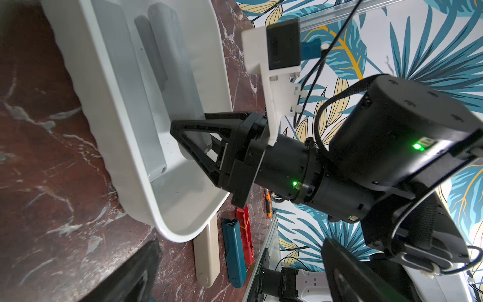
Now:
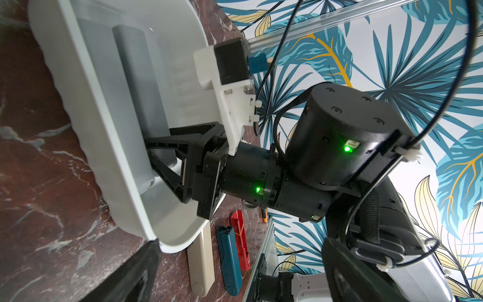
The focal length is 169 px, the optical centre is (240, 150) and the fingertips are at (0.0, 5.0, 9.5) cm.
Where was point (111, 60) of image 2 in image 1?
[123, 41]
